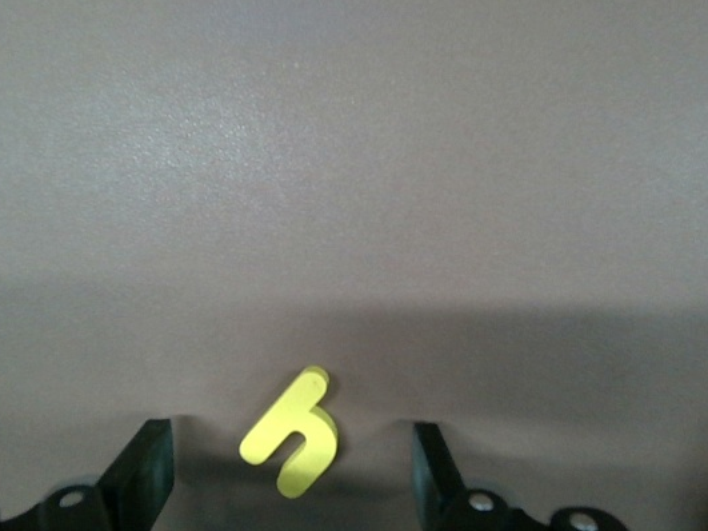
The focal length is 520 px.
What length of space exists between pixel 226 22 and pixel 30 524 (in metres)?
0.14

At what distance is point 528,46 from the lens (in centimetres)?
15.0

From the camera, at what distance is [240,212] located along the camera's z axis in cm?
15.5

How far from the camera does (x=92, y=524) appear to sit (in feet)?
0.33

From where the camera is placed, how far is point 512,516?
0.363 ft

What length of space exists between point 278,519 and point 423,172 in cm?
11.4

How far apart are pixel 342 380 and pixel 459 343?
36 mm

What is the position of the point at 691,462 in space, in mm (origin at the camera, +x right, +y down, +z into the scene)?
(96, 56, 152)

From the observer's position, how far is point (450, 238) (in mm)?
153

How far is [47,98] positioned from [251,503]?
0.14 metres

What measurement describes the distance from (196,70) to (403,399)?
0.12m

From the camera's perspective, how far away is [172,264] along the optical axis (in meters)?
0.16

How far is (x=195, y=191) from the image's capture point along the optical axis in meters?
0.15

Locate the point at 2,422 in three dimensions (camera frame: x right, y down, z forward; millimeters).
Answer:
(-113, 50, 160)

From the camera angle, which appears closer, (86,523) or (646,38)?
(86,523)

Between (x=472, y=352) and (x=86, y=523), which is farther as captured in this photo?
(x=472, y=352)

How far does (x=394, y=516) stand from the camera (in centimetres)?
15.6

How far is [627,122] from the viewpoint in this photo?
0.490 ft

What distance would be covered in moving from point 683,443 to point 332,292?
10.9 cm

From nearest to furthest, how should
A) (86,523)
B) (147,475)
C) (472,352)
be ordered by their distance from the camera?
(86,523)
(147,475)
(472,352)

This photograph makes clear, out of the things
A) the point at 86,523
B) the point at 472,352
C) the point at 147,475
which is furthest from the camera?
the point at 472,352

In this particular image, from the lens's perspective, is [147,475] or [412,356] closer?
[147,475]

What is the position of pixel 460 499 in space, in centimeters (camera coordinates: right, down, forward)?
(2.3, 5.1, 11.3)
